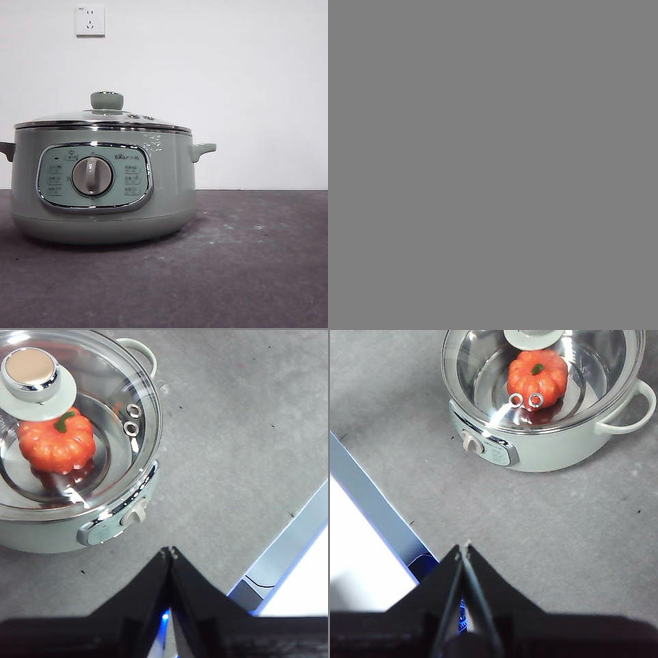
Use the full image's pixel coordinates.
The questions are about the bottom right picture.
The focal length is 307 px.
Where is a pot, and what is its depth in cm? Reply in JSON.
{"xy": [546, 431], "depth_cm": 34.1}
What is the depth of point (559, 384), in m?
0.397
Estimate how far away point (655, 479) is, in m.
0.425
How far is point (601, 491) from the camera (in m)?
0.437
